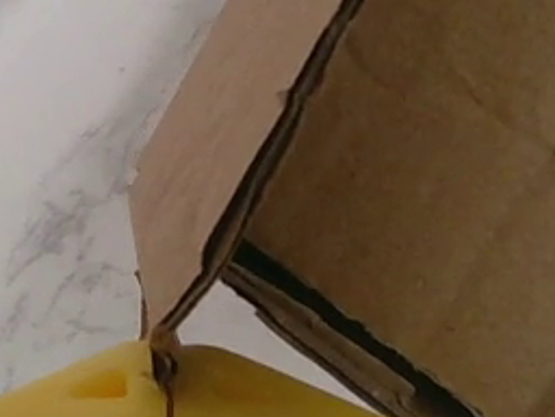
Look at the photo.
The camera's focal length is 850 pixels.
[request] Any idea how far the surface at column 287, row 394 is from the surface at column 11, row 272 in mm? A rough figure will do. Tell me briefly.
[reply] Straight line: 271 mm.
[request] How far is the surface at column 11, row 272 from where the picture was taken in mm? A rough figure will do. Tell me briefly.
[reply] It's about 330 mm away.
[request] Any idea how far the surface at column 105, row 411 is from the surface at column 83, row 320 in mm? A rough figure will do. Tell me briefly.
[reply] It comes to 246 mm.
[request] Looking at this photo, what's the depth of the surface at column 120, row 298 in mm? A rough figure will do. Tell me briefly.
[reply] Maybe 307 mm.
